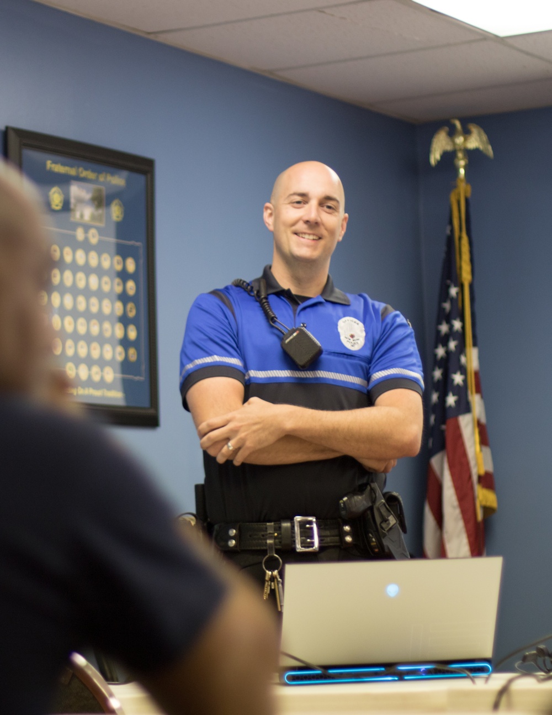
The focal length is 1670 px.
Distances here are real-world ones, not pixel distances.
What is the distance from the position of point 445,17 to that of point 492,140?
1.86 metres

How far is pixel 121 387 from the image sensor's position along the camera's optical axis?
5812 millimetres

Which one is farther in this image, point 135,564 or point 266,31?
point 266,31

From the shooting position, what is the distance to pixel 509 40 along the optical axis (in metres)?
6.50

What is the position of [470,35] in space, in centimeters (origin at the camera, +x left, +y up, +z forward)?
(-74, 123, 641)

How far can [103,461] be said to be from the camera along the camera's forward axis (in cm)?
93

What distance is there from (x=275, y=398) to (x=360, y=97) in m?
3.86

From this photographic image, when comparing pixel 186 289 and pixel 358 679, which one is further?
pixel 186 289

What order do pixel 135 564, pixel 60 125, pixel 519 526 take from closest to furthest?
pixel 135 564
pixel 60 125
pixel 519 526

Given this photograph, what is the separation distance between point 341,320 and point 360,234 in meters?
3.45

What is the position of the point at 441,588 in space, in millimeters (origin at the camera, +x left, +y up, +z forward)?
(-271, -377, 2737)

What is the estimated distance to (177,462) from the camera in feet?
20.1

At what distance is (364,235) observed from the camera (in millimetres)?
7642

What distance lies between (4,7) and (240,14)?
95cm

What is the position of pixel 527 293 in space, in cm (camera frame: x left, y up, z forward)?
(-116, 29, 771)

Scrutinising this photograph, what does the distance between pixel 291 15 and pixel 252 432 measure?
272 cm

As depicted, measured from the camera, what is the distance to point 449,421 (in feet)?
24.7

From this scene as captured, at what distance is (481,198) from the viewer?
793cm

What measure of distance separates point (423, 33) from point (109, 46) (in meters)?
1.23

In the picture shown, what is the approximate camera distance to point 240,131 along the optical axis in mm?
6774

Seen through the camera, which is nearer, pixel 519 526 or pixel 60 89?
pixel 60 89

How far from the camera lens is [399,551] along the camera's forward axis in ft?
12.9

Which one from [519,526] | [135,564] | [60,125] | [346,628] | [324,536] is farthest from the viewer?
[519,526]
